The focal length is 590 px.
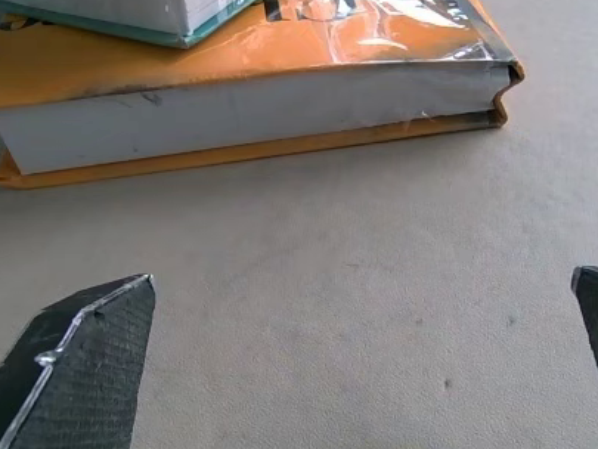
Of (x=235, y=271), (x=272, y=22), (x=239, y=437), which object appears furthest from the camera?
(x=272, y=22)

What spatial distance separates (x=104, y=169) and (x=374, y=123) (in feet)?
0.275

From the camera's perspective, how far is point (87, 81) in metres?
0.161

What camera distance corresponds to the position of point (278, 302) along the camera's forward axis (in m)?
0.142

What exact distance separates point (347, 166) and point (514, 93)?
0.067 meters

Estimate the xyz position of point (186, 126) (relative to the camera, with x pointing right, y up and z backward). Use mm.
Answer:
(-33, 29, -171)

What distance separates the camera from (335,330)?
13.6 centimetres

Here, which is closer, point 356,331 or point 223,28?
point 356,331

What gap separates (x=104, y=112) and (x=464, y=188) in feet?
0.340

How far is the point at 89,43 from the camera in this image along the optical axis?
175mm

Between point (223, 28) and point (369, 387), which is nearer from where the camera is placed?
point (369, 387)

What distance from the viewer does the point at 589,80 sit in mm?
199

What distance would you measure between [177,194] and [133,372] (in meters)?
0.087

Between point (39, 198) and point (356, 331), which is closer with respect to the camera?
point (356, 331)

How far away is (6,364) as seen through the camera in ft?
0.225

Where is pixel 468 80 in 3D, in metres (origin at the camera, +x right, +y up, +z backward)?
(0.050, 0.043, -0.171)

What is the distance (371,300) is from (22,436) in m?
0.093

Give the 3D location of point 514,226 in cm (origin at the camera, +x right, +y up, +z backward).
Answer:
(5.8, -0.1, -15.5)

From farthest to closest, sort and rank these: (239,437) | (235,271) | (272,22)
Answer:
(272,22), (235,271), (239,437)

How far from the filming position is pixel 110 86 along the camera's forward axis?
0.159 meters

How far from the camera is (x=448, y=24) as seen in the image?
7.13 inches

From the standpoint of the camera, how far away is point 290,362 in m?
0.131

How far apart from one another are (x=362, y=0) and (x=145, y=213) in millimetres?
100
